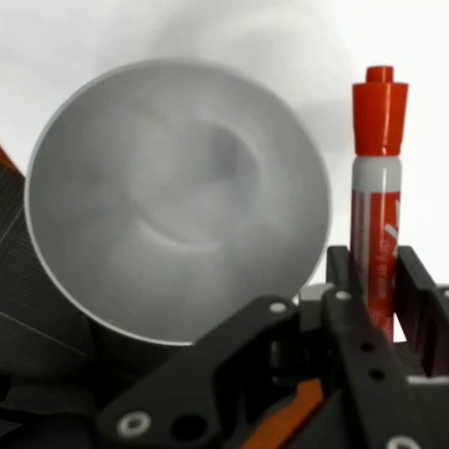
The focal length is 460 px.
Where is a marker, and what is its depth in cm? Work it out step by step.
Location: (378, 121)
Opposite edges: (351, 201), (399, 204)
Apparent size = √((399 − 351)² + (204 − 201)²) = 48 px
Physical size ≈ 1.5 cm
Depth = focal length × physical size ÷ apparent size = 460 × 1.5 ÷ 48 = 14.4 cm
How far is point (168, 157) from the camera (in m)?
0.308
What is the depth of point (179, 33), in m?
0.282
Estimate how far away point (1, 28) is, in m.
0.269
